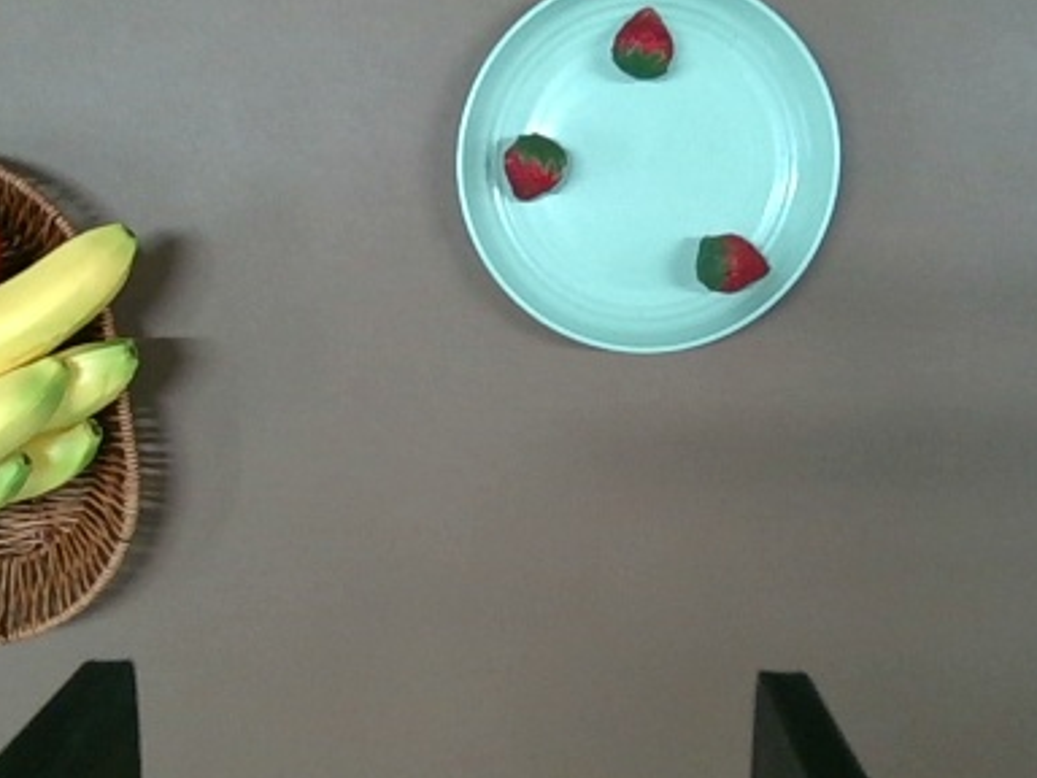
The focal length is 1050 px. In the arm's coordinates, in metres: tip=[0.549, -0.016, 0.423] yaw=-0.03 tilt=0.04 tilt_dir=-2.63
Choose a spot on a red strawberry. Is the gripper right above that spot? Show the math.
Red strawberry: pixel (730, 263)
Spot straight below the gripper: (523, 363)
Offset right in the image ≈ 0.109 m
Offset up in the image ≈ 0.054 m
Image right, in the arm's axes = (cos(yaw), sin(yaw)) = (cos(-0.03), sin(-0.03)) = (1.000, -0.030)
Image up, in the arm's axes = (-sin(yaw), cos(yaw)) = (0.030, 1.000)
Move = offset right × image right + offset up × image up = 0.109 × (1.000, -0.030) + 0.054 × (0.030, 1.000) = (0.111, 0.051) m
New position = tip + move = (0.549, -0.016) + (0.111, 0.051) = (0.660, 0.035) m
Distance to move = √(0.111² + 0.051²) = 0.122 m
Lined up (within 0.02 m)? 0.122 ≥ 0.02, so no
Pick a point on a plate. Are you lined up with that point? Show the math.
Plate: pixel (725, 147)
Spot straight below the gripper: (523, 363)
Offset right in the image ≈ 0.111 m
Offset up in the image ≈ 0.116 m
Image right, in the arm's axes = (cos(yaw), sin(yaw)) = (cos(-0.03), sin(-0.03)) = (1.000, -0.030)
Image up, in the arm's axes = (-sin(yaw), cos(yaw)) = (0.030, 1.000)
Move = offset right × image right + offset up × image up = 0.111 × (1.000, -0.030) + 0.116 × (0.030, 1.000) = (0.114, 0.113) m
New position = tip + move = (0.549, -0.016) + (0.114, 0.113) = (0.663, 0.097) m
Distance to move = √(0.114² + 0.113²) = 0.161 m
Lined up (within 0.02 m)? 0.161 ≥ 0.02, so no
